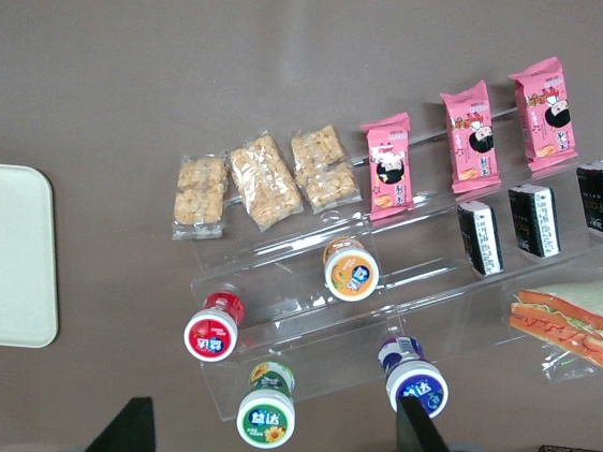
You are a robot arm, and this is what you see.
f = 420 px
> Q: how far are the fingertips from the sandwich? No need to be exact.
34 cm
